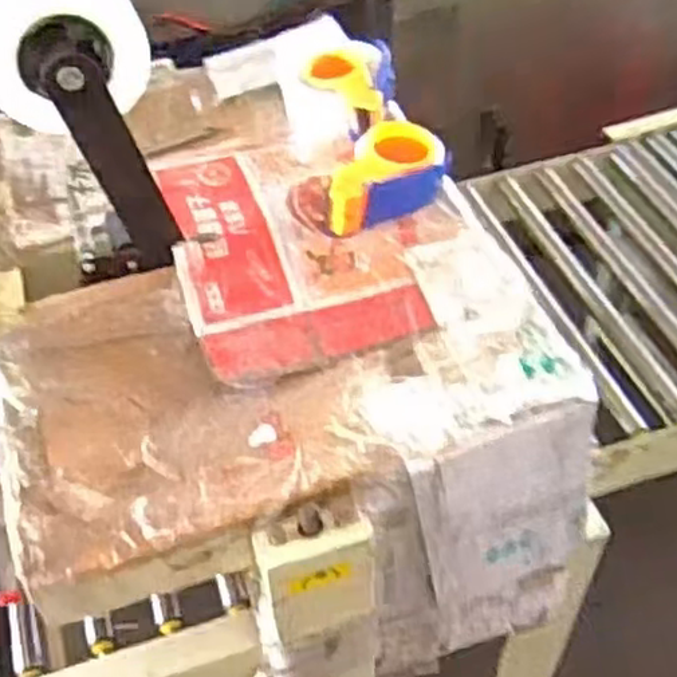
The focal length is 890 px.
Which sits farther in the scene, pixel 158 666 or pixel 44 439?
pixel 158 666

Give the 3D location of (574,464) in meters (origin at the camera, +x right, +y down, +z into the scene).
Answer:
(0.220, 0.118, 0.826)

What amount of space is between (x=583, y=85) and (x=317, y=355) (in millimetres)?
1266

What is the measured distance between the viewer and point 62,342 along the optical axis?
875mm

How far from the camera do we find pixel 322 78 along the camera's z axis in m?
1.051

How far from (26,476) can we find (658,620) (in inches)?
55.21

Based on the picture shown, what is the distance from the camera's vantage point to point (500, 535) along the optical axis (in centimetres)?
87.9

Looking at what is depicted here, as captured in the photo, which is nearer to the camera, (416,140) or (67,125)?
(67,125)

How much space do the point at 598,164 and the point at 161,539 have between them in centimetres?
99.7

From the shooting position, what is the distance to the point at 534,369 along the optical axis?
2.644ft

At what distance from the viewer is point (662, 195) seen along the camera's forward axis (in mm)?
1388

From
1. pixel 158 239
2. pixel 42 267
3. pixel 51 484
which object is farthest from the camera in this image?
pixel 42 267

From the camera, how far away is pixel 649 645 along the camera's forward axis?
5.732 ft

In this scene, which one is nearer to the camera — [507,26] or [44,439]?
[44,439]

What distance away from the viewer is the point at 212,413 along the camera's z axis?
0.829 metres

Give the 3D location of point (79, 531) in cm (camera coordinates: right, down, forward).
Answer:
(-21.5, 16.1, 73.0)

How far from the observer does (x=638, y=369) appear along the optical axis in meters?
1.158

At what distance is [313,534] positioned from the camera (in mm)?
739

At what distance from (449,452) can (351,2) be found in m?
1.114

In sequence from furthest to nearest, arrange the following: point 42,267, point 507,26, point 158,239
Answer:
point 507,26, point 42,267, point 158,239

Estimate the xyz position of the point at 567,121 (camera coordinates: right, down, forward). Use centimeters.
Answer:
(49.0, -46.4, 191.8)

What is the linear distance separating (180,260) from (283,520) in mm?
303

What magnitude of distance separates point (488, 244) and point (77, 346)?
0.426 m
